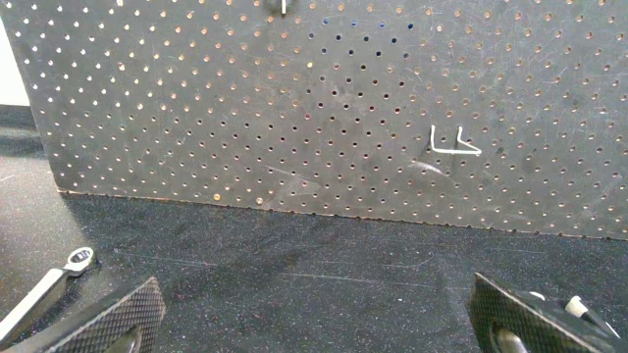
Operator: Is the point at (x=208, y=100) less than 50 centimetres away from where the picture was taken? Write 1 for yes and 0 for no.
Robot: 1
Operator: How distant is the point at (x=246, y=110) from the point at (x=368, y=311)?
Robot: Best guess: 22.7 centimetres.
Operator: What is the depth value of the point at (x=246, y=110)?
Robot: Around 33.4 centimetres.
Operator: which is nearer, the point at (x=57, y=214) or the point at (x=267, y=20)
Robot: The point at (x=267, y=20) is closer.
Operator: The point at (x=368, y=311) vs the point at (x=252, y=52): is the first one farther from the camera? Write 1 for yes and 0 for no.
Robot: 0
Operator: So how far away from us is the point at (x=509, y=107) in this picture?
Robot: Somewhere near 30.8 centimetres.
